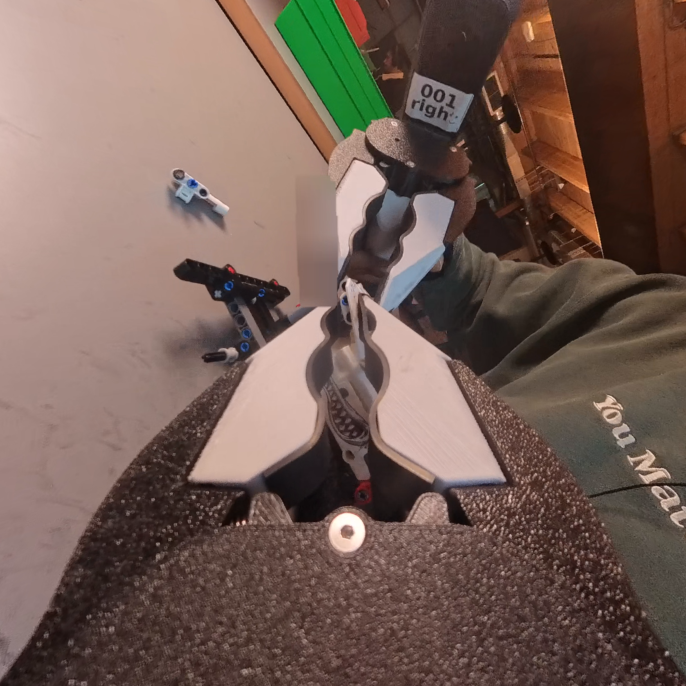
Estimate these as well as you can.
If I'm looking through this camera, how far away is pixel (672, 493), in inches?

7.9 in

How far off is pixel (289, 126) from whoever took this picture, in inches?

18.5 in

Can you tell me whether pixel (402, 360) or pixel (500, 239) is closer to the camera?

pixel (402, 360)

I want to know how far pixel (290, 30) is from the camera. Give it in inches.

21.2 in

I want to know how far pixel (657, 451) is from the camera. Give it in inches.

8.6 in

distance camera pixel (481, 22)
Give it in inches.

5.8 in

